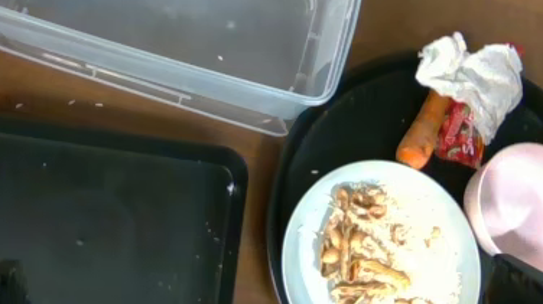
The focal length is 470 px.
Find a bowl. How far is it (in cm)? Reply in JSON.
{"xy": [406, 182], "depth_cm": 44.9}
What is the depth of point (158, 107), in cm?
45.1
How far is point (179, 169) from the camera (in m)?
0.435
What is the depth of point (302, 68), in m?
0.482
